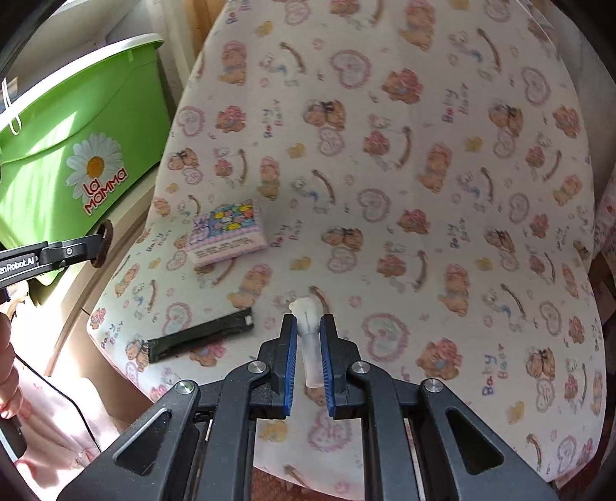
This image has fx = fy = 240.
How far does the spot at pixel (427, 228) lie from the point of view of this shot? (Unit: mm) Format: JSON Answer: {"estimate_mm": 208}
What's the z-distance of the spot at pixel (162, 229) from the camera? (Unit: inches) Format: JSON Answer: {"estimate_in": 10.7}
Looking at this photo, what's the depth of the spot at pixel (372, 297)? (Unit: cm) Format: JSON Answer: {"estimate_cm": 17.1}
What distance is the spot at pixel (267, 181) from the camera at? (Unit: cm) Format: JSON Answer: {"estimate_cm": 24.7}
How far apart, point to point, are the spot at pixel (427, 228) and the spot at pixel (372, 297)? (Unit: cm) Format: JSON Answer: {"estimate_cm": 9.6}
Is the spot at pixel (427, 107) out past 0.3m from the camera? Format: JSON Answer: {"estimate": false}
